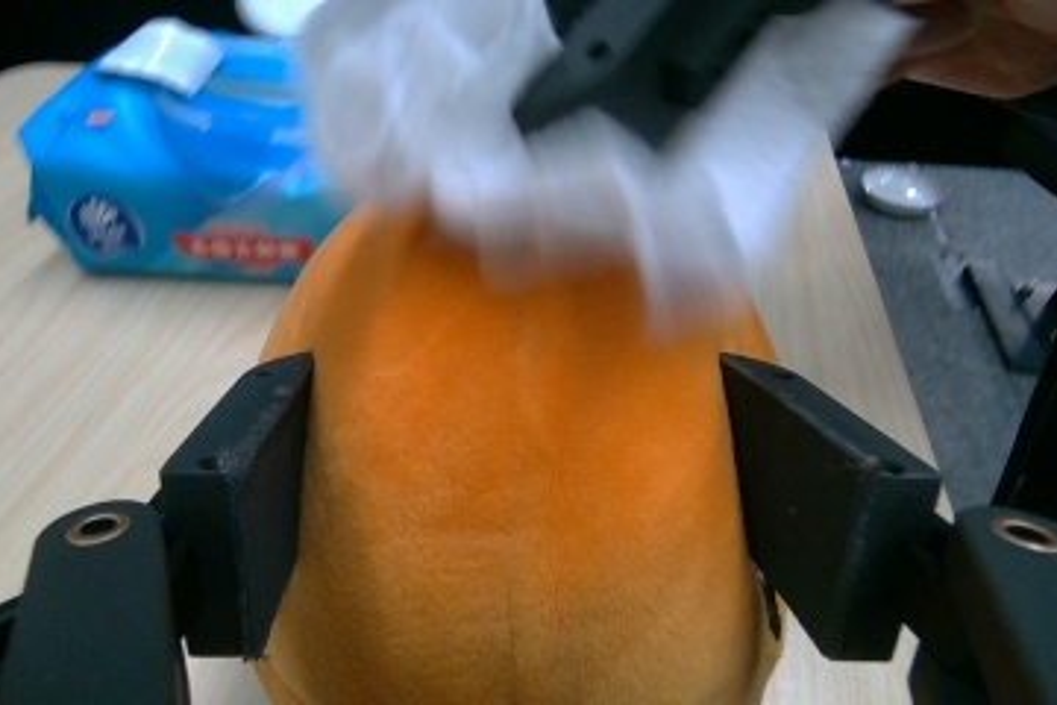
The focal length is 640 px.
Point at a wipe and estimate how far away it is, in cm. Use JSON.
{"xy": [653, 201], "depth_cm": 8.5}
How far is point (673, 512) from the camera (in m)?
0.076
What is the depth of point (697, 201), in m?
0.086
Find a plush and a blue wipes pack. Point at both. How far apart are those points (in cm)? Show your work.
Plush: at (524, 571), depth: about 7.3 cm
Blue wipes pack: at (180, 183), depth: about 24.9 cm
Offset in the image plane: about 14.8 cm
Depth offset = 24.9 - 7.3 = 17.6 cm
Straight-line distance = sqrt(offset in the image plane^2 + depth offset^2) = sqrt(14.8^2 + 17.6^2) = 23.0 cm
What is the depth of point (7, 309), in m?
0.283
